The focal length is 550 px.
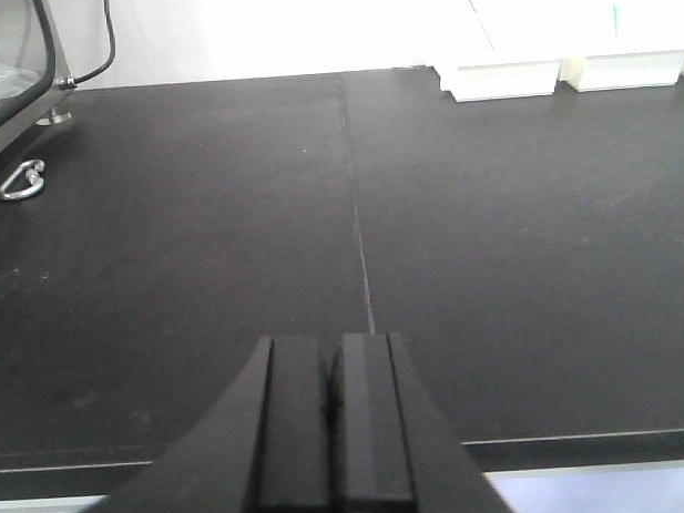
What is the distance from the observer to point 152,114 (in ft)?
2.531

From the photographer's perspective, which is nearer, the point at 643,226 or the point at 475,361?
the point at 475,361

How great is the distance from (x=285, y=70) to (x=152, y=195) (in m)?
0.444

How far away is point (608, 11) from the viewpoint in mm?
836

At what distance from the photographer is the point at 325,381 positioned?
100 millimetres

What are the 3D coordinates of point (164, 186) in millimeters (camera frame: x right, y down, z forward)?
(-185, -73, 565)

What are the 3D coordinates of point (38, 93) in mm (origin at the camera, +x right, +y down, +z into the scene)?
(-390, -210, 691)

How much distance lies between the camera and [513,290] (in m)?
0.382

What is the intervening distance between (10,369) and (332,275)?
0.220 m

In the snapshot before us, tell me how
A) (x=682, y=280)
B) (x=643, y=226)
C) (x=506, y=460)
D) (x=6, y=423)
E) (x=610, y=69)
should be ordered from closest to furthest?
(x=506, y=460) → (x=6, y=423) → (x=682, y=280) → (x=643, y=226) → (x=610, y=69)

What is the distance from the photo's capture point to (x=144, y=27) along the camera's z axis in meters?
0.859

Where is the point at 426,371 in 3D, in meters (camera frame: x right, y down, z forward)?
(0.049, 0.067, 0.325)

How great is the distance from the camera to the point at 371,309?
0.375 metres

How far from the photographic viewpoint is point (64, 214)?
1.722 ft

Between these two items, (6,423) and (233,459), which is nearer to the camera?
(233,459)

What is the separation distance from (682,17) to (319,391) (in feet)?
2.910

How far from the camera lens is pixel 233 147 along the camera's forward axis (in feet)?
2.120

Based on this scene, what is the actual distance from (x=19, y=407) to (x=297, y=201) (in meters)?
0.282

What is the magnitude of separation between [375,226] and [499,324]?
0.150m

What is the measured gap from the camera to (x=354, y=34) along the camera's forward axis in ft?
2.896

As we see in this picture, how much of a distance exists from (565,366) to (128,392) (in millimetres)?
255

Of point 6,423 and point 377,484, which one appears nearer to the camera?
point 377,484

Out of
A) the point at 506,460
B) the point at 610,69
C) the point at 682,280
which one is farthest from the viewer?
the point at 610,69
